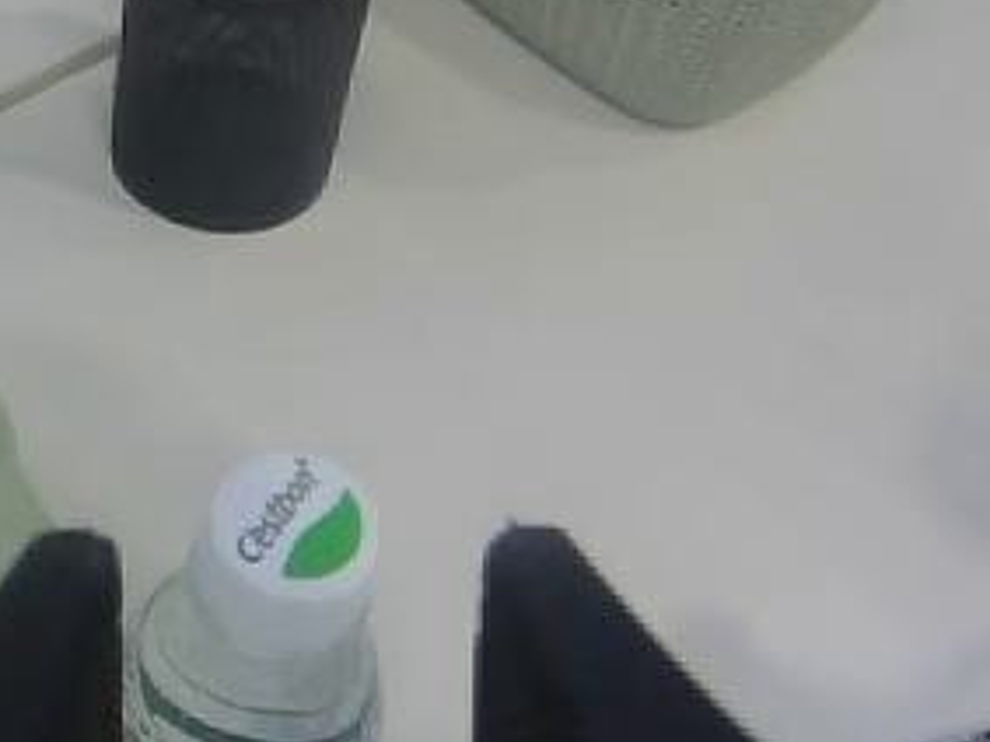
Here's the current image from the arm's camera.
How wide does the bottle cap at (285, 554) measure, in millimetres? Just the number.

30

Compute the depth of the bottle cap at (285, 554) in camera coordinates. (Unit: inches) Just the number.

11.4

